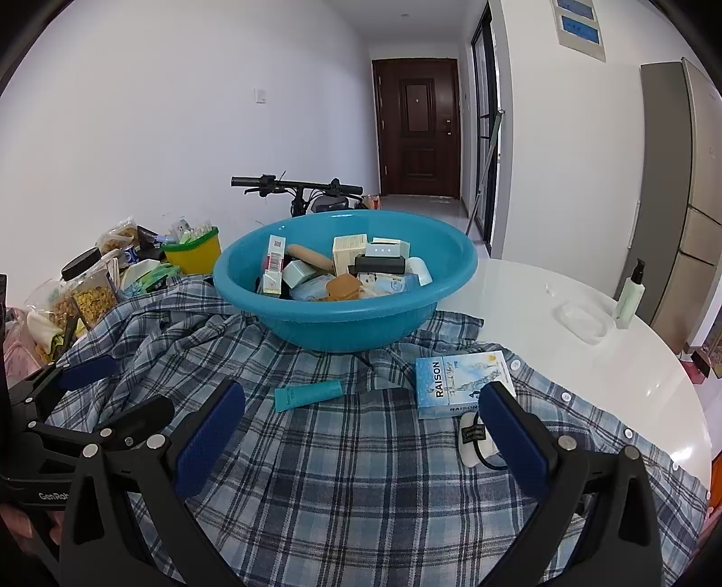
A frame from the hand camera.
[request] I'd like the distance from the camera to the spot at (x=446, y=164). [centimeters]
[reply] Roughly 354 centimeters from the viewpoint.
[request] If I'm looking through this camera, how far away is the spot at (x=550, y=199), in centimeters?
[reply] I'd estimate 119 centimeters.
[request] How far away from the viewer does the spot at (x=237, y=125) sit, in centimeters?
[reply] 97 centimeters.
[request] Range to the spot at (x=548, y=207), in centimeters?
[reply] It's roughly 122 centimeters from the lens.
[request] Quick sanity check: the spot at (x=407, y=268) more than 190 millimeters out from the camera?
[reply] Yes.
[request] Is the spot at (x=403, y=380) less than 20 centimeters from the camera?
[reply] No.
